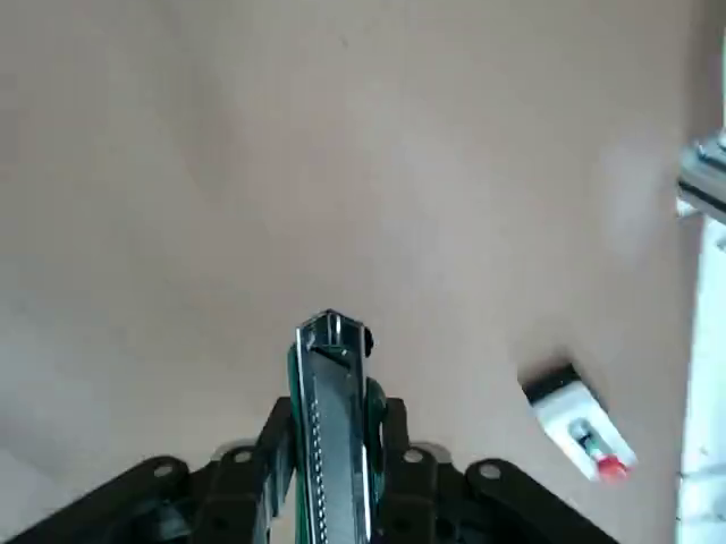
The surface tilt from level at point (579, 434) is 6 deg.
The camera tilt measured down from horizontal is 56 deg.
